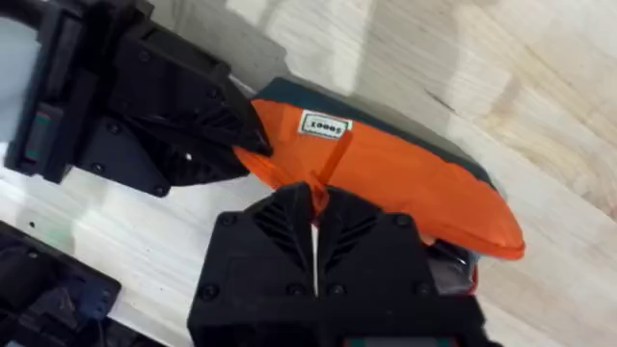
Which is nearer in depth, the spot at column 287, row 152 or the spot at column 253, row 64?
spot at column 287, row 152

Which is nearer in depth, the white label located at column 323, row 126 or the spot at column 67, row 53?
spot at column 67, row 53

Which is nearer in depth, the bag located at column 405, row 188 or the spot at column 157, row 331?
bag located at column 405, row 188

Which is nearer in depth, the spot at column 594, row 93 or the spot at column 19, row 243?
spot at column 594, row 93

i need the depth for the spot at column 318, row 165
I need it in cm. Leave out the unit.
23.3

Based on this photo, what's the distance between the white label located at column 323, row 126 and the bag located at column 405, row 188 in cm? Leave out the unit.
7.1

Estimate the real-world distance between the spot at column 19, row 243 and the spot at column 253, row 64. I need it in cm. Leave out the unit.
34.8

